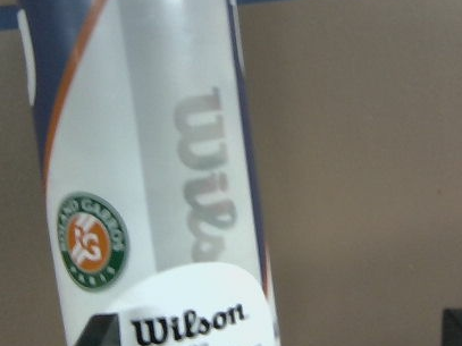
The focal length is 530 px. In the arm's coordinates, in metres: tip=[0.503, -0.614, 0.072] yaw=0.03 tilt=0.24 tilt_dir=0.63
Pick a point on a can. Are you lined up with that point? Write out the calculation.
Can: at (128, 22)
Spot straight below the gripper: (276, 323)
Gap right in the picture ≈ -0.042 m
Gap up in the picture ≈ 0.088 m
Picture right, in the arm's axes = (cos(yaw), sin(yaw)) = (cos(0.03), sin(0.03)) = (1.000, 0.030)
Picture up, in the arm's axes = (-sin(yaw), cos(yaw)) = (-0.030, 1.000)
Move = gap right × picture right + gap up × picture up = -0.042 × (1.000, 0.030) + 0.088 × (-0.030, 1.000) = (-0.045, 0.087) m
New position = tip + move = (0.503, -0.614) + (-0.045, 0.087) = (0.458, -0.527) m
Length of the move = √((-0.045)² + 0.087²) = 0.098 m
Lined up (within 0.02 m)? 0.098 ≥ 0.02, so no
